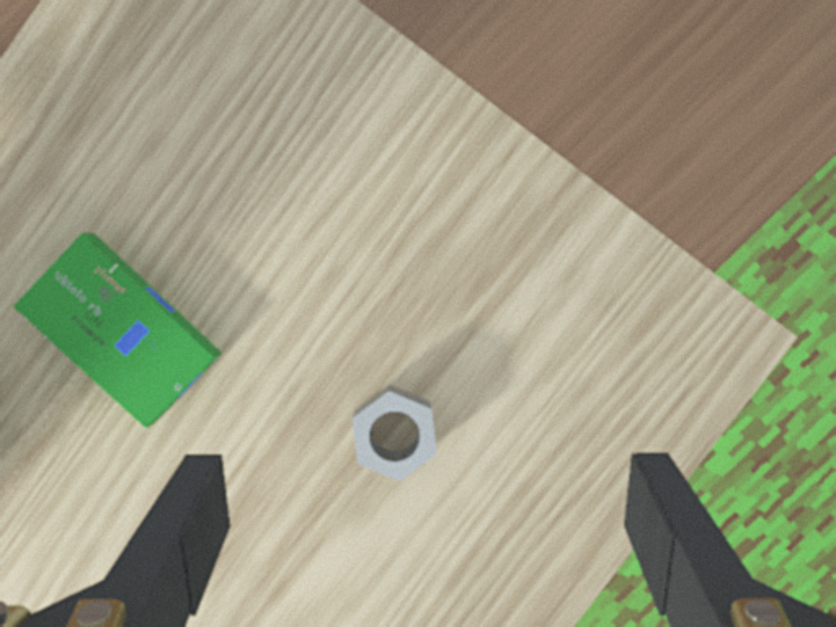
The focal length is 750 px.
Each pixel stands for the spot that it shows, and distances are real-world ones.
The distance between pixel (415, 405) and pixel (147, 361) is 5.1 inches.
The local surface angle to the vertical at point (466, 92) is 88°.
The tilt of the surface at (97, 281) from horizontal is 0°.
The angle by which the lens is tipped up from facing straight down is 5°.
